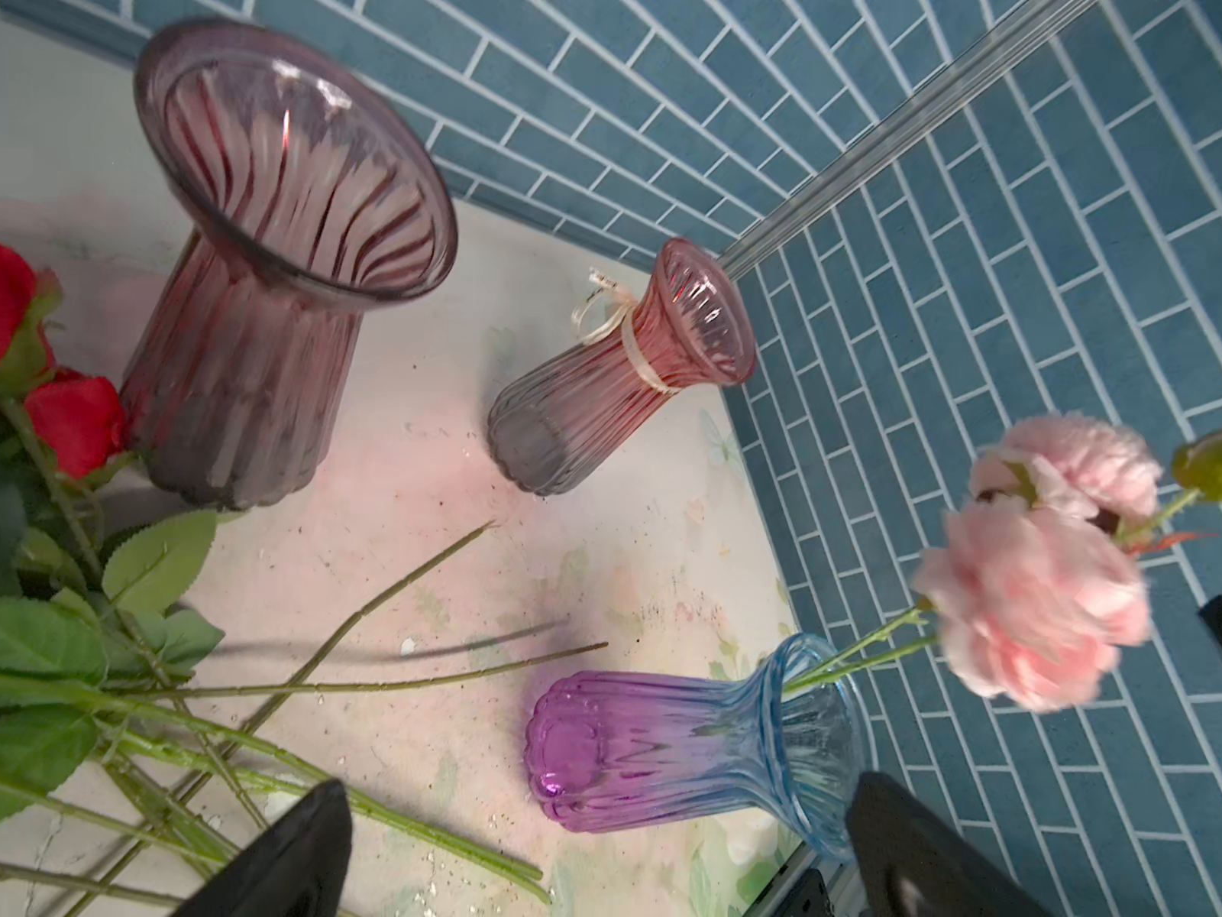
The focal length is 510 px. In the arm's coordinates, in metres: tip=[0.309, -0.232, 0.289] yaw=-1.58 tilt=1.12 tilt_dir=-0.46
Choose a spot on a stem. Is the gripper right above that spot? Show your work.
Stem: pixel (46, 880)
Spot straight below the gripper: (254, 795)
Error right in the image ≈ -0.071 m
Error up in the image ≈ -0.030 m
Image right, in the arm's axes = (cos(yaw), sin(yaw)) = (cos(-1.58), sin(-1.58)) = (-0.009, -1.000)
Image up, in the arm's axes = (-sin(yaw), cos(yaw)) = (1.000, -0.009)
Move = error right × image right + error up × image up = -0.071 × (-0.009, -1.000) + (-0.030) × (1.000, -0.009) = (-0.029, 0.071) m
New position = tip + move = (0.309, -0.232) + (-0.029, 0.071) = (0.280, -0.161) m
Length of the move = √((-0.029)² + 0.071²) = 0.077 m
Lined up (within 0.02 m)? 0.077 ≥ 0.02, so no
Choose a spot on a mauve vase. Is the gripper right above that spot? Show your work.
Mauve vase: pixel (560, 418)
Spot straight below the gripper: (254, 795)
Error right in the image ≈ 0.131 m
Error up in the image ≈ 0.241 m
Image right, in the arm's axes = (cos(yaw), sin(yaw)) = (cos(-1.58), sin(-1.58)) = (-0.009, -1.000)
Image up, in the arm's axes = (-sin(yaw), cos(yaw)) = (1.000, -0.009)
Move = error right × image right + error up × image up = 0.131 × (-0.009, -1.000) + 0.241 × (1.000, -0.009) = (0.240, -0.133) m
New position = tip + move = (0.309, -0.232) + (0.240, -0.133) = (0.549, -0.365) m
Length of the move = √(0.240² + (-0.133)²) = 0.274 m
Lined up (within 0.02 m)? 0.274 ≥ 0.02, so no
